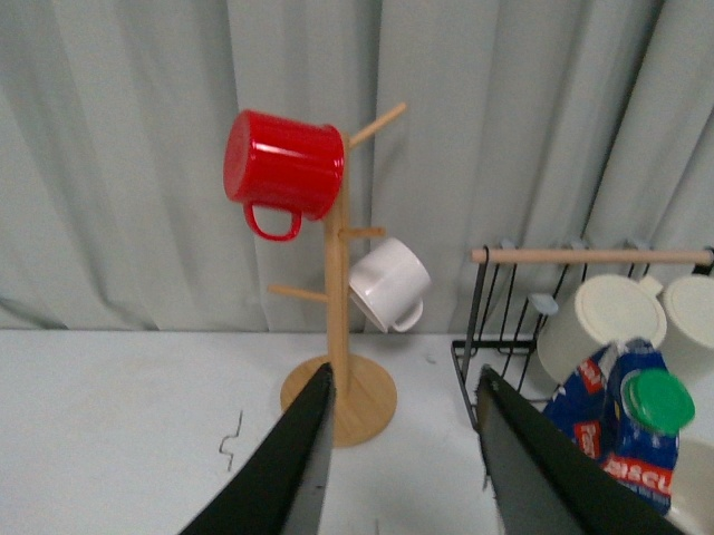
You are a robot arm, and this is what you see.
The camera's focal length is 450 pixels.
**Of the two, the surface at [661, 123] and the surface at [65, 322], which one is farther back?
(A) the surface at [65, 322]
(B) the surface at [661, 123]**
A

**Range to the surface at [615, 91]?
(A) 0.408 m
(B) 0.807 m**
A

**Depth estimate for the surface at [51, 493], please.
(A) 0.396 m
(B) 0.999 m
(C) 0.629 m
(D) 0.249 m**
A

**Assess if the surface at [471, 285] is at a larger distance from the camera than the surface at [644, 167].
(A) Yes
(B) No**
A

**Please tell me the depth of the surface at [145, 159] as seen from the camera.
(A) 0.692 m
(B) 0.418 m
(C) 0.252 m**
B

